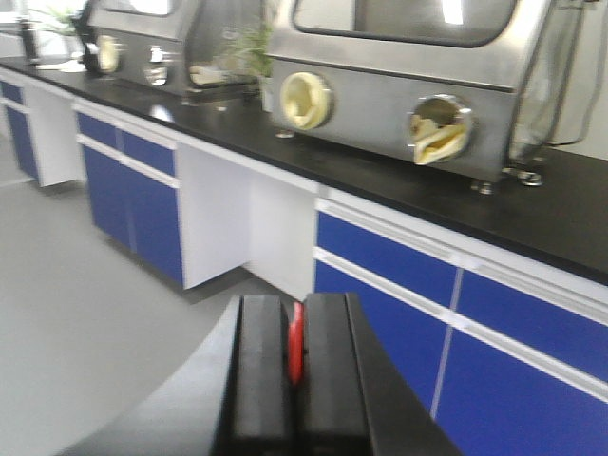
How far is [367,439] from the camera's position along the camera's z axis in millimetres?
74

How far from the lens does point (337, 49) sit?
1.154 meters

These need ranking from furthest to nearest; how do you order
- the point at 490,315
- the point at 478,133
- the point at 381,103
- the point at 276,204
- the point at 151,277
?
the point at 151,277, the point at 276,204, the point at 381,103, the point at 478,133, the point at 490,315

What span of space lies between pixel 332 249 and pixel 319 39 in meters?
0.530

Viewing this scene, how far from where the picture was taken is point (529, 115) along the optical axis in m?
1.126

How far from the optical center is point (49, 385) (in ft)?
4.739

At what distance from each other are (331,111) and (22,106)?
6.763ft

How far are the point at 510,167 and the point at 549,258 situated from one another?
0.942 feet

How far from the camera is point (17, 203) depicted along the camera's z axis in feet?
8.744

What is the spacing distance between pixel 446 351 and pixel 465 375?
0.197ft

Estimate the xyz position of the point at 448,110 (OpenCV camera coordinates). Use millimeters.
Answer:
(332, -204, 1004)

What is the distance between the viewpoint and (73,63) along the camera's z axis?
248.8cm

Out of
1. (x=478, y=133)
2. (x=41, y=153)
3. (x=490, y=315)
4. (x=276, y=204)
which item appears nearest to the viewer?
(x=490, y=315)

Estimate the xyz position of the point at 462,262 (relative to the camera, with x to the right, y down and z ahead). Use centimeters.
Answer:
(33.3, 11.1, 92.8)

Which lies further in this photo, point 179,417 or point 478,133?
point 478,133

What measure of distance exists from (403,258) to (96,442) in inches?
39.20

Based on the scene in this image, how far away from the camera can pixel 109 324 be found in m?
1.721

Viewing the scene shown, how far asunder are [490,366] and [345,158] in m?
0.587

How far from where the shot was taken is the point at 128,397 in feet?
4.636

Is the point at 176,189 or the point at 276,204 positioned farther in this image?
the point at 276,204

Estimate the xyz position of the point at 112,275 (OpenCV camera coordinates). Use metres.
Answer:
(-0.775, 0.295, 2.025)

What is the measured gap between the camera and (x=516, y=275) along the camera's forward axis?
0.858 metres

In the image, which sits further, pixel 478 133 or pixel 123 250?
pixel 123 250
